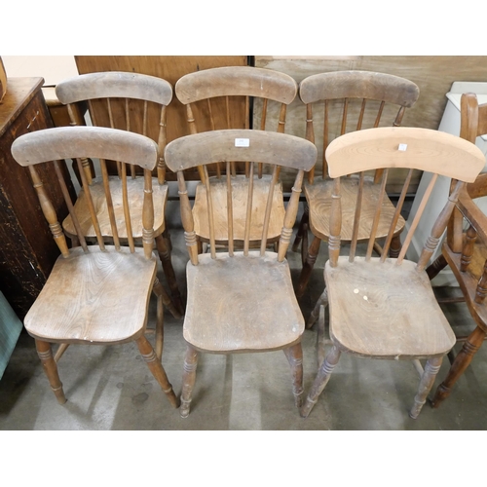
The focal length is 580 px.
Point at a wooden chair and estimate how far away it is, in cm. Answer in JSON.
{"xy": [245, 274], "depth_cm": 174.7}
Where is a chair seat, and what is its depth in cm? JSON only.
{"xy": [93, 297], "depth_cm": 167.9}
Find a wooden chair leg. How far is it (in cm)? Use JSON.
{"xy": [169, 272], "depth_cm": 202.7}
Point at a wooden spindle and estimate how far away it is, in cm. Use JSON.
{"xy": [210, 214], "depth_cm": 169.1}
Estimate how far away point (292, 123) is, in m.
2.16
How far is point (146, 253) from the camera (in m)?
1.77
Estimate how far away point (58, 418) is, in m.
1.84
